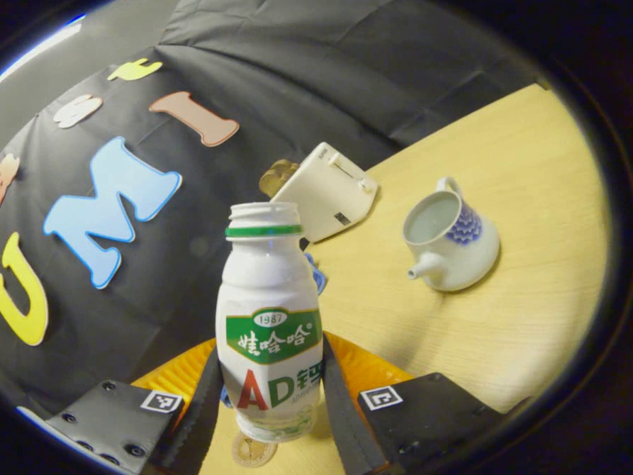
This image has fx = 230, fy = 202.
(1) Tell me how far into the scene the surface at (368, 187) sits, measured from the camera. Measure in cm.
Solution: 53.8
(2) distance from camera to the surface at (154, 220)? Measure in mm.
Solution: 513
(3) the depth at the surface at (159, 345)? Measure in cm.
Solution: 46.5
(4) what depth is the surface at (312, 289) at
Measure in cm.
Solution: 10.8
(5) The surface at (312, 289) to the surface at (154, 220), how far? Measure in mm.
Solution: 602
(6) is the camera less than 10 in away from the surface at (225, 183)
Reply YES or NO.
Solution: NO
